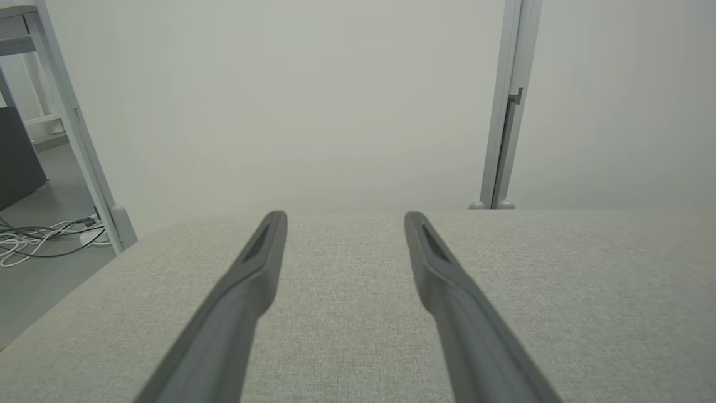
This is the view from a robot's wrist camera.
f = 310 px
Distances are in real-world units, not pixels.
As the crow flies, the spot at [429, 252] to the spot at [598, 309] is 27 centimeters.
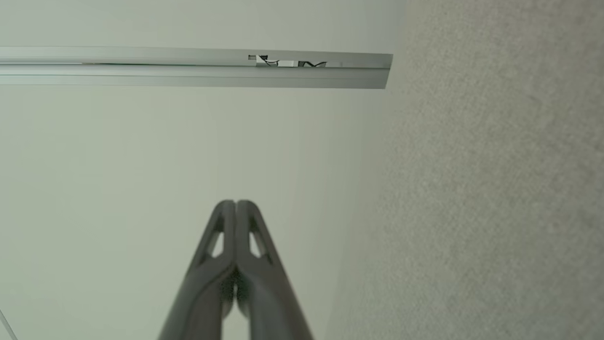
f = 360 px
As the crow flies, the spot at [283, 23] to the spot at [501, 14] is 47 centimeters.
